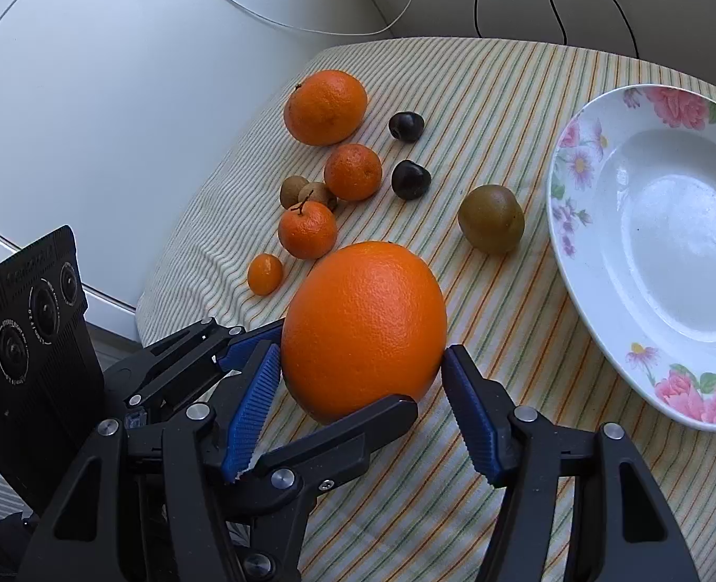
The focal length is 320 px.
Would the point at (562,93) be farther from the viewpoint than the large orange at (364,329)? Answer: Yes.
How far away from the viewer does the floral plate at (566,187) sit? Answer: 11.5 centimetres.
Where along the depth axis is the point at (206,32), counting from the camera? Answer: 26.5 centimetres.
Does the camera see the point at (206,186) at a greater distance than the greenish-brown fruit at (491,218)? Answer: Yes.
